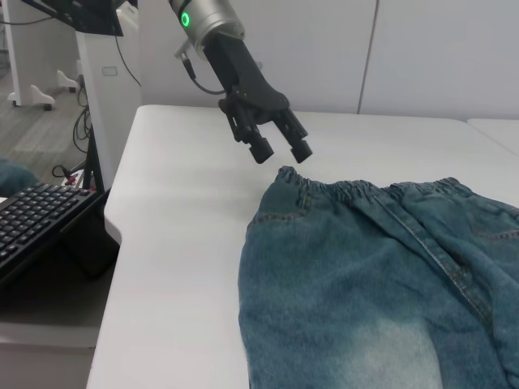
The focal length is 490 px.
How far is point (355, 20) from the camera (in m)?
0.804
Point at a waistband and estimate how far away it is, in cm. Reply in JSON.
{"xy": [343, 190], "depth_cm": 55.2}
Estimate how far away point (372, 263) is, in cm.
44.8
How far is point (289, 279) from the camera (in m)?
0.419
